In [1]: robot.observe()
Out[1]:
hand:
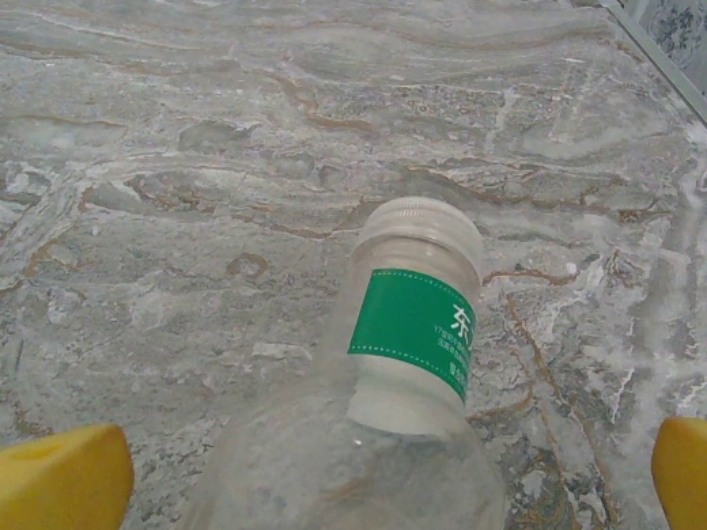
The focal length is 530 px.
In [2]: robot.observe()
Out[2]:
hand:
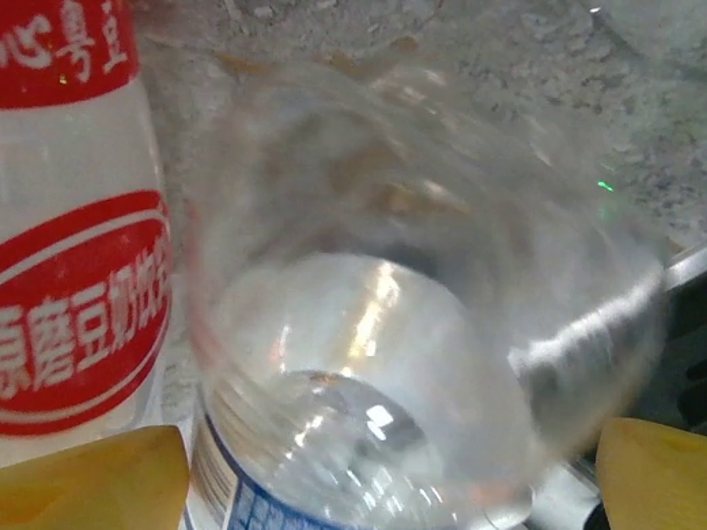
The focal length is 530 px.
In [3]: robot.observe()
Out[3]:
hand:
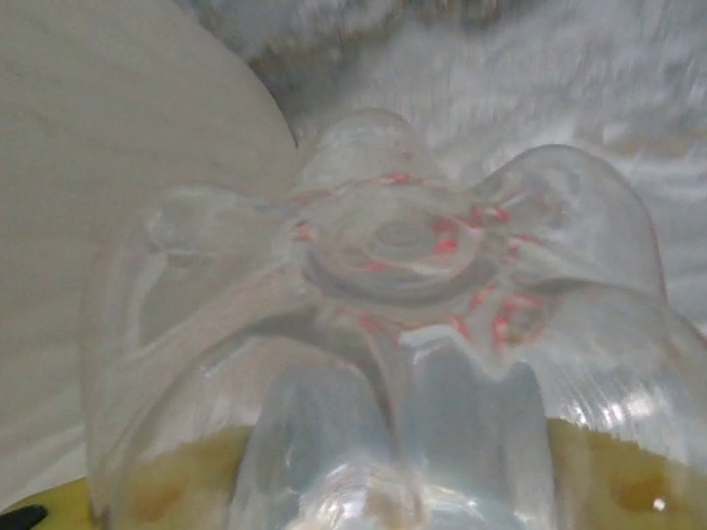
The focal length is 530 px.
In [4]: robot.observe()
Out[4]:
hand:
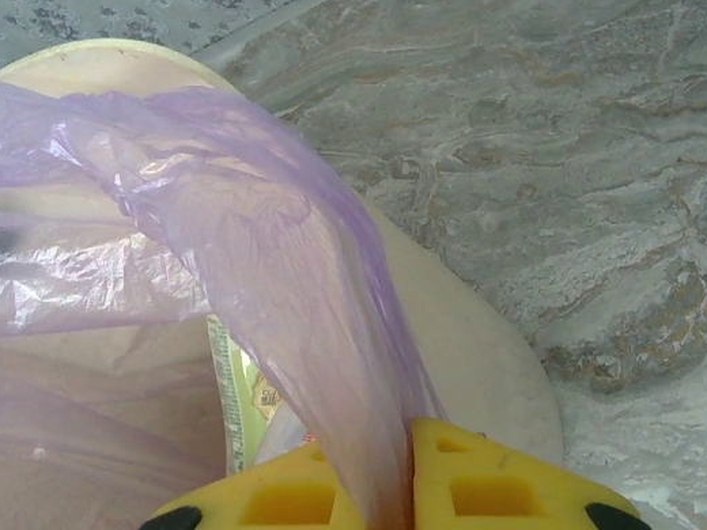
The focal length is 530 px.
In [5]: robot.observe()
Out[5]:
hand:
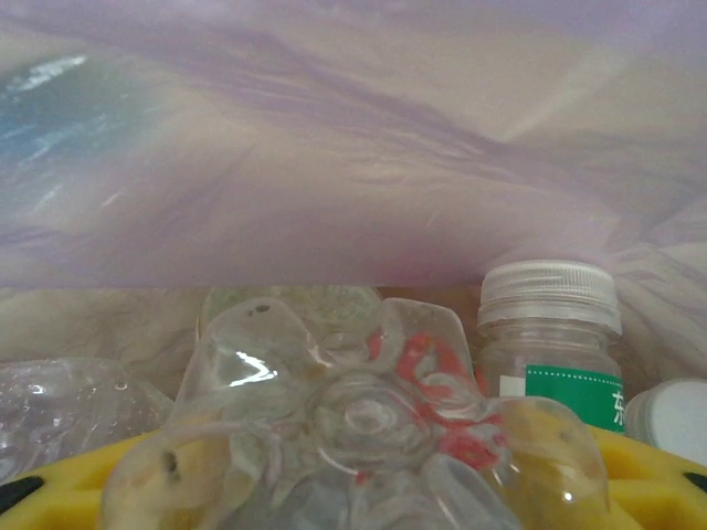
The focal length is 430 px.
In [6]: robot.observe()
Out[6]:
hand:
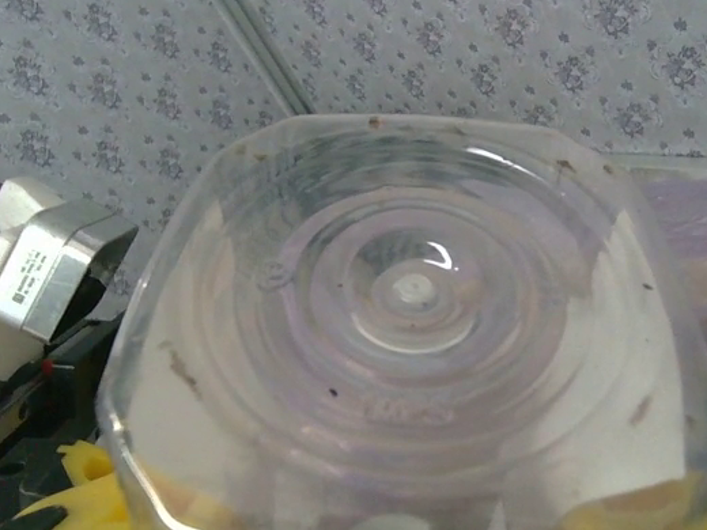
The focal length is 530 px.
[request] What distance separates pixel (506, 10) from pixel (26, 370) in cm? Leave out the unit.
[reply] 56.5
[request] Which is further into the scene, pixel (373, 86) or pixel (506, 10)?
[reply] pixel (373, 86)
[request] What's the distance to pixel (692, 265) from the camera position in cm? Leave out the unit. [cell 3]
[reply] 23.1
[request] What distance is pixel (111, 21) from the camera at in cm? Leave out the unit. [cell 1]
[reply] 30.0
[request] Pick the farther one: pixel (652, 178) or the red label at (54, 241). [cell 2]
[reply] pixel (652, 178)
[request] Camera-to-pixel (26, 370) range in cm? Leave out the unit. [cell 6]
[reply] 21.1
